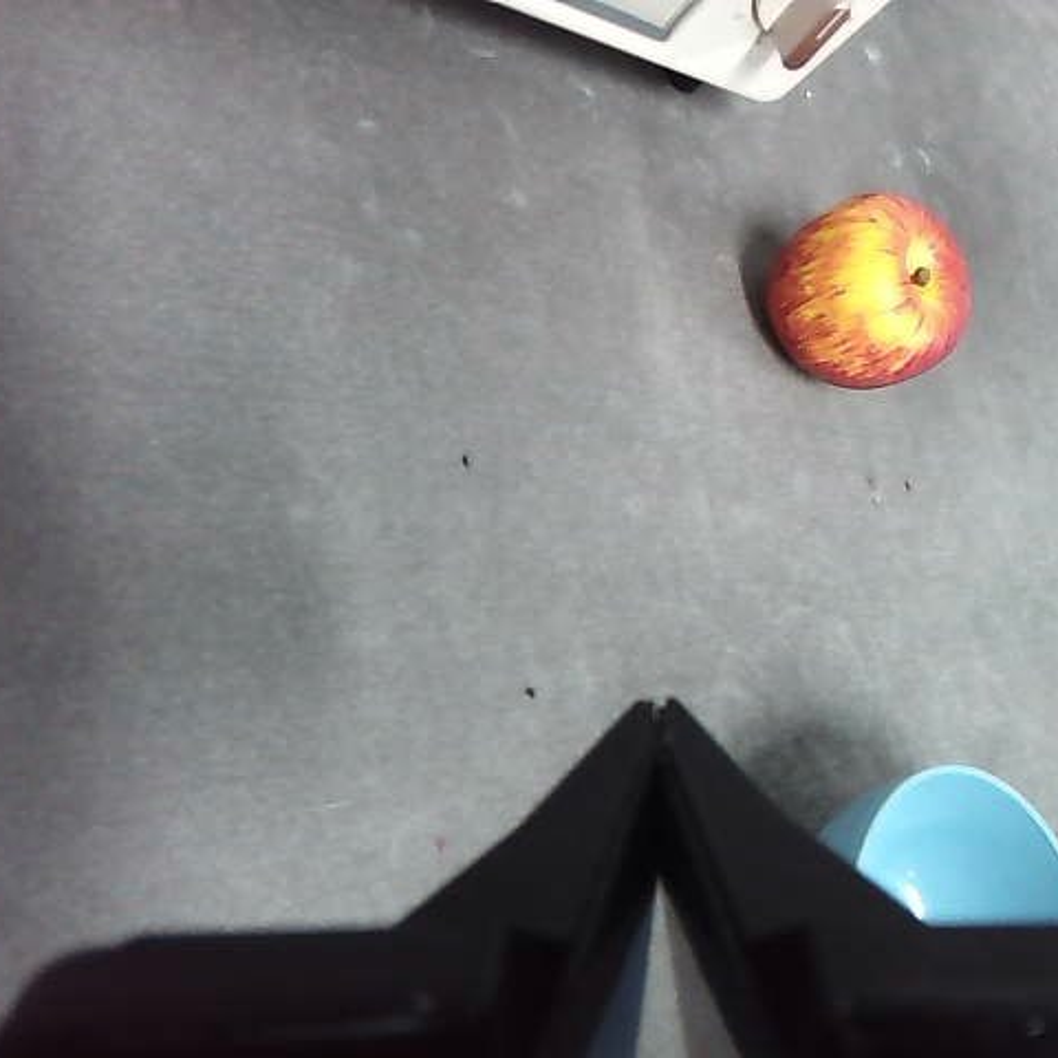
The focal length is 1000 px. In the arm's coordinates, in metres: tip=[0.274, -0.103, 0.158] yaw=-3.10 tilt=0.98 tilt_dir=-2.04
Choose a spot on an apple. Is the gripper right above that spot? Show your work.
Apple: at (867, 287)
Spot straight below the gripper: (299, 863)
Offset right in the image ≈ 0.167 m
Offset up in the image ≈ 0.215 m
Image right, in the arm's axes = (cos(yaw), sin(yaw)) = (cos(-3.10), sin(-3.10)) = (-0.999, -0.042)
Image up, in the arm's axes = (-sin(yaw), cos(yaw)) = (0.042, -0.999)
Move = offset right × image right + offset up × image up = 0.167 × (-0.999, -0.042) + 0.215 × (0.042, -0.999) = (-0.158, -0.222) m
New position = tip + move = (0.274, -0.103) + (-0.158, -0.222) = (0.116, -0.325) m
Length of the move = √((-0.158)² + (-0.222)²) = 0.272 m
Lined up (within 0.02 m)? 0.272 ≥ 0.02, so no
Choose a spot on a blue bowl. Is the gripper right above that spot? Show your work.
Blue bowl: at (944, 838)
Spot straight below the gripper: (299, 863)
Offset right in the image ≈ 0.210 m
Offset up in the image ≈ 0.020 m
Image right, in the arm's axes = (cos(yaw), sin(yaw)) = (cos(-3.10), sin(-3.10)) = (-0.999, -0.042)
Image up, in the arm's axes = (-sin(yaw), cos(yaw)) = (0.042, -0.999)
Move = offset right × image right + offset up × image up = 0.210 × (-0.999, -0.042) + 0.020 × (0.042, -0.999) = (-0.209, -0.029) m
New position = tip + move = (0.274, -0.103) + (-0.209, -0.029) = (0.065, -0.132) m
Length of the move = √((-0.209)² + (-0.029)²) = 0.211 m
Lined up (within 0.02 m)? 0.211 ≥ 0.02, so no
